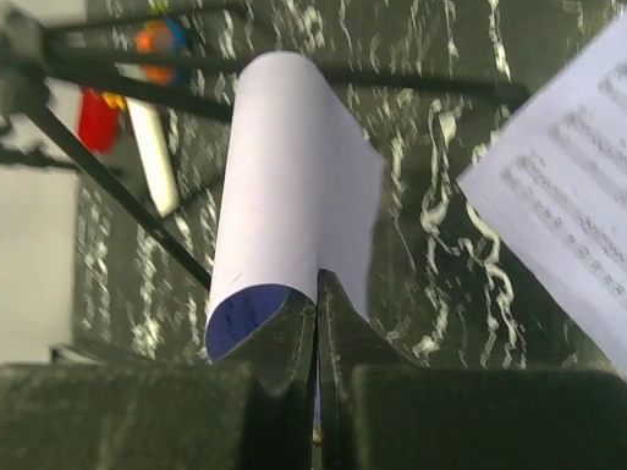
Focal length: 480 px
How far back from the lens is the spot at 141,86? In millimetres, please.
328 millimetres
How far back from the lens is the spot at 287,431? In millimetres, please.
50 millimetres
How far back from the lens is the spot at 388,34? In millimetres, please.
414 millimetres
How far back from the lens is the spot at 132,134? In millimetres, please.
694 millimetres
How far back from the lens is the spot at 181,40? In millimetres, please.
601 millimetres
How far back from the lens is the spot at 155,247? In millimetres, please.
653 millimetres
